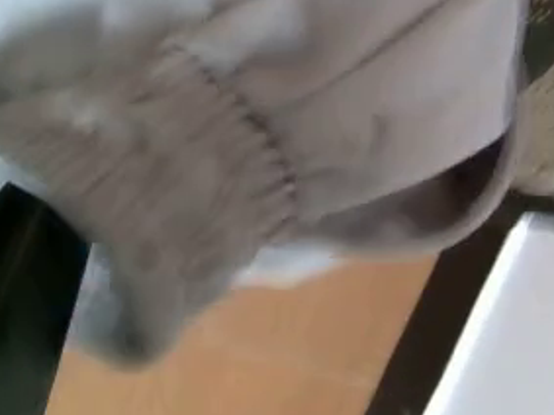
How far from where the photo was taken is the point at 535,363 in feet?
2.393

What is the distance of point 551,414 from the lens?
70.1 centimetres

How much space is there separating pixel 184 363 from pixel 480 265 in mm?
383

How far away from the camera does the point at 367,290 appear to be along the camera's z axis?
2.625ft

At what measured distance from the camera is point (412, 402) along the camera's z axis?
0.833m

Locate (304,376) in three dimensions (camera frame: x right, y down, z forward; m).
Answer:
(0.035, 0.207, 0.798)

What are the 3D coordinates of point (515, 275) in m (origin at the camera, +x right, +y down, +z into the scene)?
(0.293, 0.082, 0.778)

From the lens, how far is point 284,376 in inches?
30.97

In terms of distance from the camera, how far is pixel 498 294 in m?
0.792

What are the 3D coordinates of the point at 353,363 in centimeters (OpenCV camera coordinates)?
(9.9, 19.7, 82.4)

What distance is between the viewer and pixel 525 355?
2.441 ft

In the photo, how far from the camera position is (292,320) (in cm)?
76.4

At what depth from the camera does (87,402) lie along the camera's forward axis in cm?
68.4
